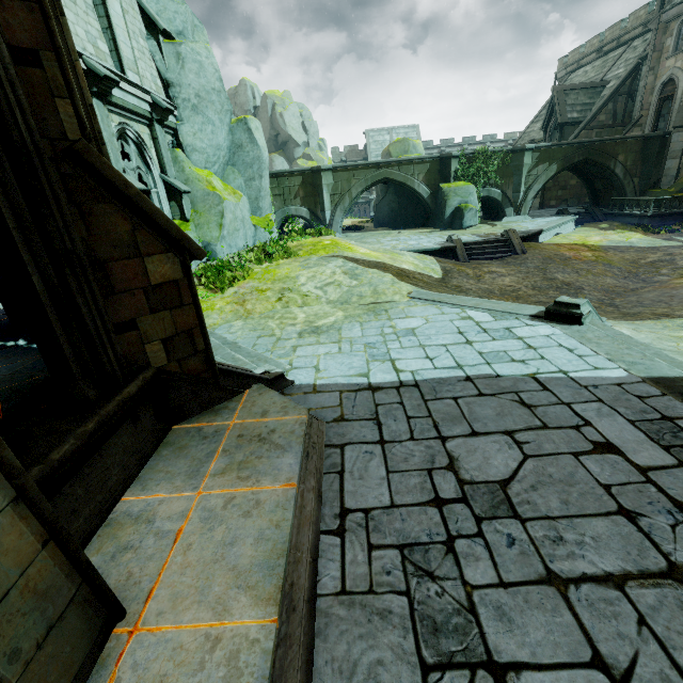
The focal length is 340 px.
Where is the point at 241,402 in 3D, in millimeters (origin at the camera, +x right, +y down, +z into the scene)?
(-1368, 842, 4684)

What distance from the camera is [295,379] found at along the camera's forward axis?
581 cm

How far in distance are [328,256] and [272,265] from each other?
6.66 feet

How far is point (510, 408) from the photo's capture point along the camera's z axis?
178 inches

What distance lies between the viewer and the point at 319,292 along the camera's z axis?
10156mm

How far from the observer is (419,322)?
25.3 ft

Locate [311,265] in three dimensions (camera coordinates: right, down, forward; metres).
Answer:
(-1.04, -2.61, 11.69)

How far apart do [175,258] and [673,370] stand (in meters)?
6.98

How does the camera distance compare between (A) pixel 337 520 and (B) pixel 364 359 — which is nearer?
(A) pixel 337 520

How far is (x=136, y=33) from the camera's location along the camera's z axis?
37.3ft

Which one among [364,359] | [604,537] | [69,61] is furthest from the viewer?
[364,359]

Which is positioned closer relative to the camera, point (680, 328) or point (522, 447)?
point (522, 447)

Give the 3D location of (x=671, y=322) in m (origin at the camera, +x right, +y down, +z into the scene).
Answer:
(8.25, -0.47, 8.53)

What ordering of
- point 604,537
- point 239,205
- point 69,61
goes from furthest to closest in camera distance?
point 239,205 → point 69,61 → point 604,537

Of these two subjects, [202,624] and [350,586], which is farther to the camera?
[350,586]

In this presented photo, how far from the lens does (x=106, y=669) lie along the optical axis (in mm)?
2041

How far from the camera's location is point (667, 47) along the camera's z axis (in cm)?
2461

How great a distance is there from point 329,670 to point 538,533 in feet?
6.39

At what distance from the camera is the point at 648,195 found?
81.9 ft

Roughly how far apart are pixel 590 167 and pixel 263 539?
34609 millimetres

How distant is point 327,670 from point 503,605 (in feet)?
4.21

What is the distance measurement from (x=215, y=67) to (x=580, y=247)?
64.7ft

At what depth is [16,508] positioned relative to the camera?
1.80 m
